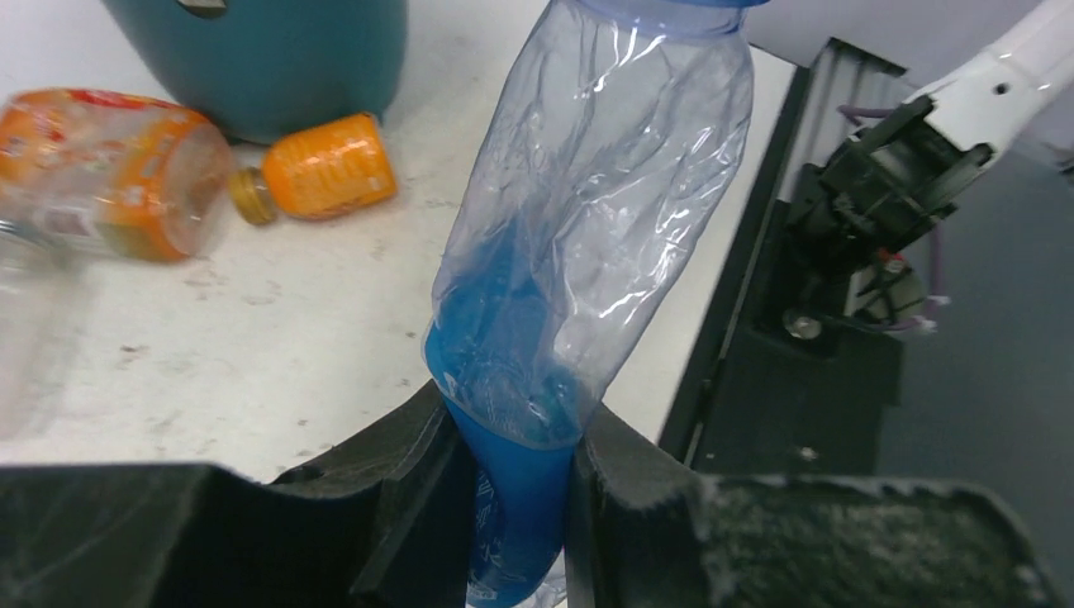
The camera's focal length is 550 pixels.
Measure the small orange bottle located at (322, 176) for me, longest side. Report lengths in mm.
115 mm.
How wide is the small orange bottle located at (322, 176) from the gripper's point of view (mm)?
61 mm.
Tell me the distance between the camera and the small orange bottle located at (322, 176). Report lengths in mm.
394 mm.
